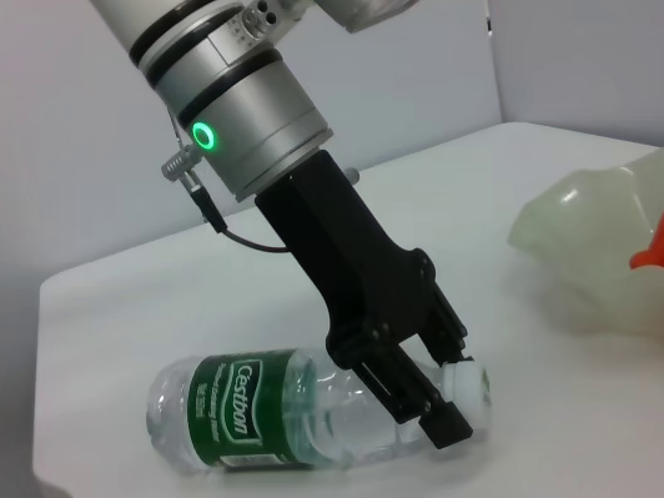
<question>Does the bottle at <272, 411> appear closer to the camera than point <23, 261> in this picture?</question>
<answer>yes</answer>
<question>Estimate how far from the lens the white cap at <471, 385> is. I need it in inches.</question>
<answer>approx. 14.9 inches</answer>
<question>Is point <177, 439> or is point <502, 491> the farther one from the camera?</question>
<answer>point <177, 439></answer>
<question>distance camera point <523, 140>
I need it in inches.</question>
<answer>approx. 34.7 inches</answer>
